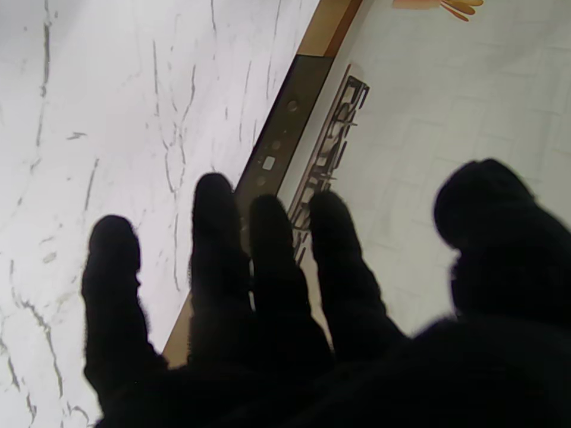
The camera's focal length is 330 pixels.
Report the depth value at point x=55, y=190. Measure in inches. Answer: It's roughly 7.9 inches from the lens.
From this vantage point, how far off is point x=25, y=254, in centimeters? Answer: Estimated at 19.1 centimeters.
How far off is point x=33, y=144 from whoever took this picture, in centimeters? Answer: 17.5 centimeters from the camera.
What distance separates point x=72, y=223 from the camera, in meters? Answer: Depth: 0.223 meters.
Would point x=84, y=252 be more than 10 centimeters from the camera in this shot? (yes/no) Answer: yes
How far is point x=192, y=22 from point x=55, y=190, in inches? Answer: Best guess: 7.8 inches.
